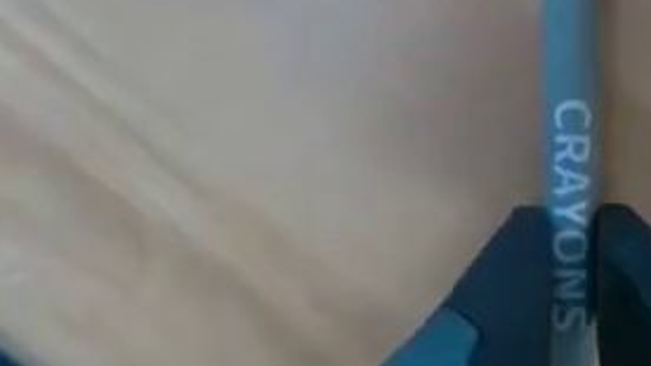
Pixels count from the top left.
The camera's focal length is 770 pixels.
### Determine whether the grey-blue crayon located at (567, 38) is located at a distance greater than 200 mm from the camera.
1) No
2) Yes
1)

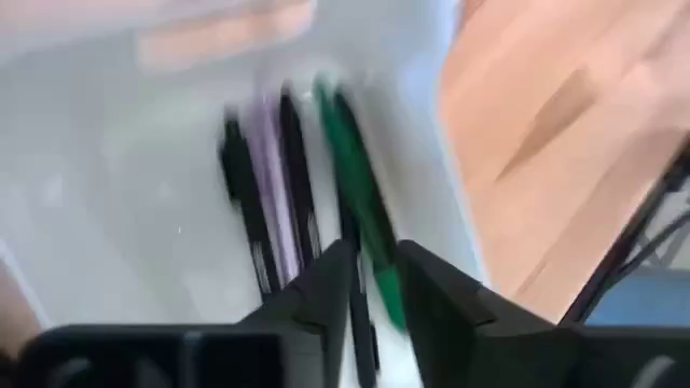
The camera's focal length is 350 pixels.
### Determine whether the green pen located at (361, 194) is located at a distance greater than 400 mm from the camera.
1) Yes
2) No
2)

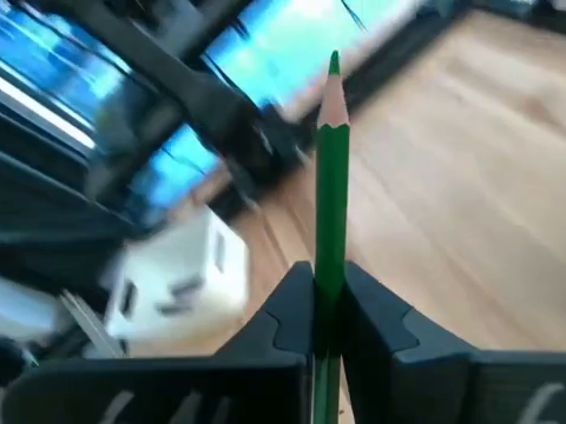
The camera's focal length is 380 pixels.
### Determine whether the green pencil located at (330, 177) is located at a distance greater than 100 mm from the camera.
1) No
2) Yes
1)

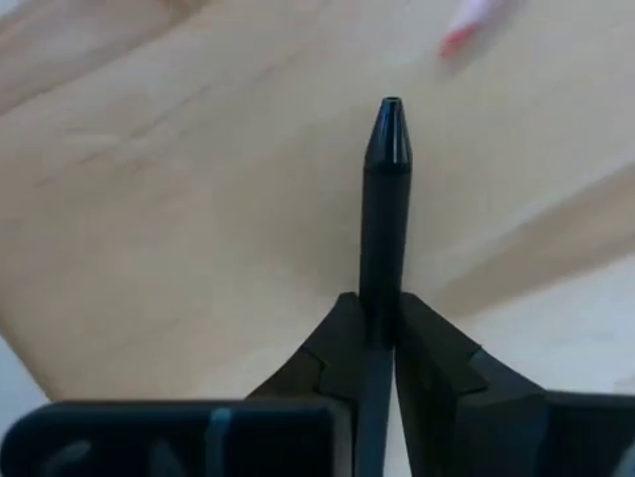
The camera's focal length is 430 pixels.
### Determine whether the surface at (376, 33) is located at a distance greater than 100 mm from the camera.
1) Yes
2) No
2)

